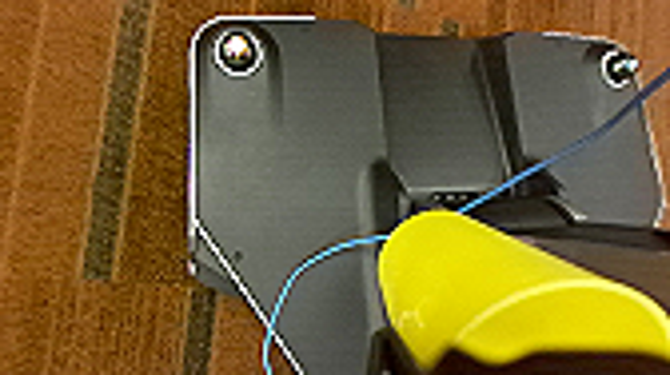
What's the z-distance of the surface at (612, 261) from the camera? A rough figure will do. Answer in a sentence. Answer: The surface at (612, 261) sits 22 centimetres from the camera.
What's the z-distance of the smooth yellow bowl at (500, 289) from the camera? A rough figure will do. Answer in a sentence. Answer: The smooth yellow bowl at (500, 289) sits 13 centimetres from the camera.
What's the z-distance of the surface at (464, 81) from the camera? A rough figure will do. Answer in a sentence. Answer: The surface at (464, 81) sits 53 centimetres from the camera.
